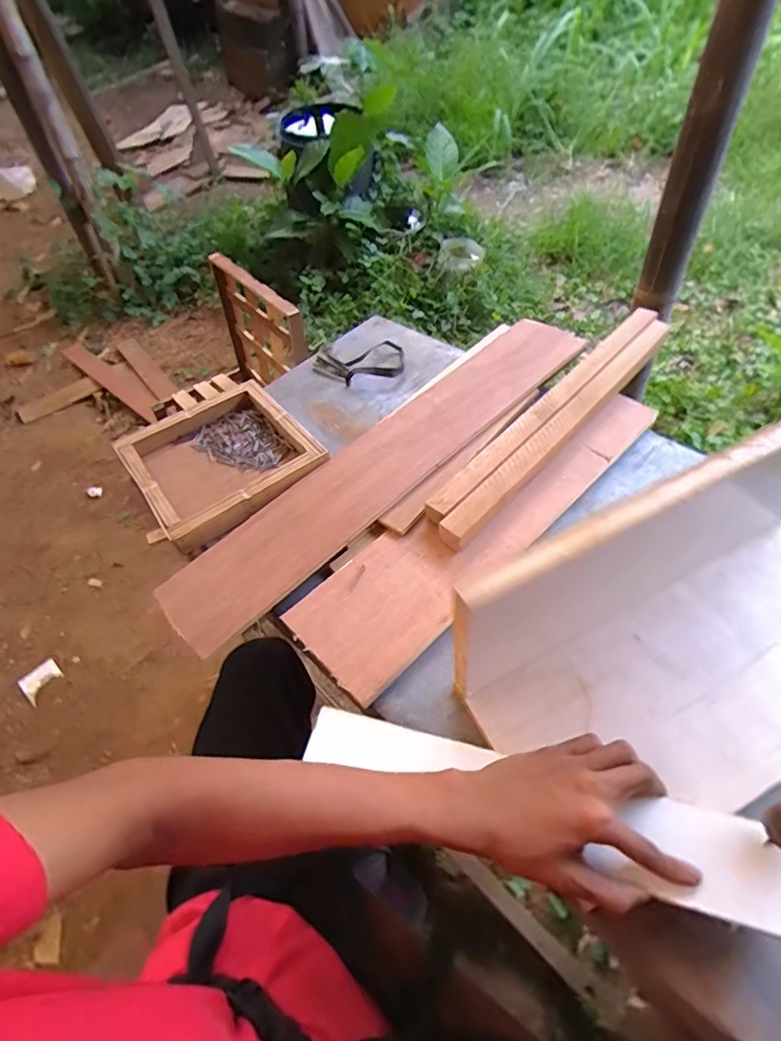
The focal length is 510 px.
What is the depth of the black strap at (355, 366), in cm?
86.2
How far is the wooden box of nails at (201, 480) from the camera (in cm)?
72.3
